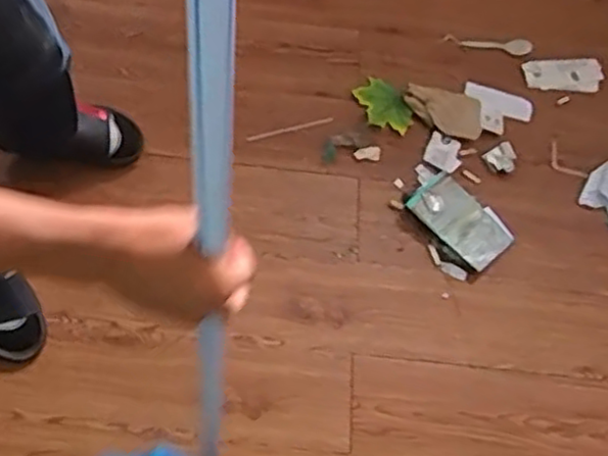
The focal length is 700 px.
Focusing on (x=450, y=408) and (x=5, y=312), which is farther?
(x=450, y=408)

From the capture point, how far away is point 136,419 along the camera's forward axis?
1.167 meters

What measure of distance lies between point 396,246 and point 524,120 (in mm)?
395

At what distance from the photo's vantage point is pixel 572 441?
1.296m

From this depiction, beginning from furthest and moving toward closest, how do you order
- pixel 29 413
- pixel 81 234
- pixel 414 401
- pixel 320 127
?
pixel 320 127
pixel 414 401
pixel 29 413
pixel 81 234

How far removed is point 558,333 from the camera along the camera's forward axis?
1.342 metres

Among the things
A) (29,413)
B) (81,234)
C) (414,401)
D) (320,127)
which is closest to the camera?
(81,234)

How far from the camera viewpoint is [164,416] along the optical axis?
116.9cm

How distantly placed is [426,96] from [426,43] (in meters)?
0.152

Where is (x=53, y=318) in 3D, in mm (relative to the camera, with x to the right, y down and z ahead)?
(-444, 161, 1191)

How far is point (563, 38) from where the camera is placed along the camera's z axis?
5.081 feet

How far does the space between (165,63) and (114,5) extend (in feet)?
0.600

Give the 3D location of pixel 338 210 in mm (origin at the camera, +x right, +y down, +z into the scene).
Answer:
(61, -35, 1347)

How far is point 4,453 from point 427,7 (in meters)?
1.241

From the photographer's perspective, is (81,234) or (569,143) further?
(569,143)

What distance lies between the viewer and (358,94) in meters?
1.449

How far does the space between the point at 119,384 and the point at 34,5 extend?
2.284 feet

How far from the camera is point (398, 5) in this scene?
61.86 inches

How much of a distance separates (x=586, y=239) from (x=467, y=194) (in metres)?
0.244

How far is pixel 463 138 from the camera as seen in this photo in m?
1.452

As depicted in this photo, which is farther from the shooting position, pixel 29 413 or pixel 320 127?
pixel 320 127

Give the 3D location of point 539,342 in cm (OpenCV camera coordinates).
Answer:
(41.0, 20.2, 133.3)

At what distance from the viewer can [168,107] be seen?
137.4cm
